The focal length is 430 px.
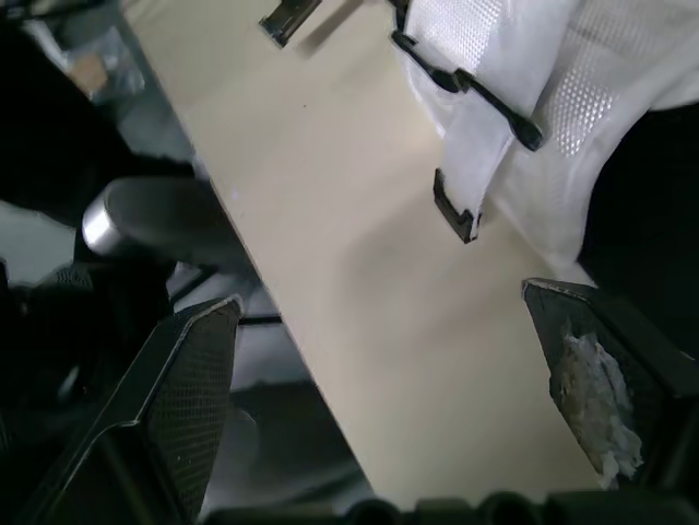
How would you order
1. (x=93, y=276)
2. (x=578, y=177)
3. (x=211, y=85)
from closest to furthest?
(x=578, y=177)
(x=211, y=85)
(x=93, y=276)

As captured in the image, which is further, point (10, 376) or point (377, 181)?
point (10, 376)

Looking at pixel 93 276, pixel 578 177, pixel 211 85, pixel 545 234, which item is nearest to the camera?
pixel 578 177

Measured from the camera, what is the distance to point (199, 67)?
9.31 inches

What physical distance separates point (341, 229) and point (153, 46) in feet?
0.591

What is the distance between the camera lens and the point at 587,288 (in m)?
0.084

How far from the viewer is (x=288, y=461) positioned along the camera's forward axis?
0.341m

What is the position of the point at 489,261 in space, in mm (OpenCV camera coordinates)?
(51, -2, 156)

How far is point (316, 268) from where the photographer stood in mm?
181

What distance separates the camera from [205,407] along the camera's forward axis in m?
0.079

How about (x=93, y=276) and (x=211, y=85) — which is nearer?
(x=211, y=85)

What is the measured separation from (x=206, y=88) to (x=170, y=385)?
0.676 ft

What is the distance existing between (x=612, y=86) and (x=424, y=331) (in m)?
0.096

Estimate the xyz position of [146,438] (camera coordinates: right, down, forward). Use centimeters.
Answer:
(-2.9, 2.4, 6.0)

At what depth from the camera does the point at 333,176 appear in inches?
7.49

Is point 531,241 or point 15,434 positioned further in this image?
point 15,434

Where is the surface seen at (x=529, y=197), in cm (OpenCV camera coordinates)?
(5.6, -2.2, 13.4)

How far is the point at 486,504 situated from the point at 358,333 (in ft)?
0.376

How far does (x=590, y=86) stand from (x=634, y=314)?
0.059 m

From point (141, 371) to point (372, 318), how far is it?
0.107 meters

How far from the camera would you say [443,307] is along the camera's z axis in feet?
0.520

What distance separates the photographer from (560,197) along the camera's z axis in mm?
118

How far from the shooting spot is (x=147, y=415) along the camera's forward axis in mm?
61
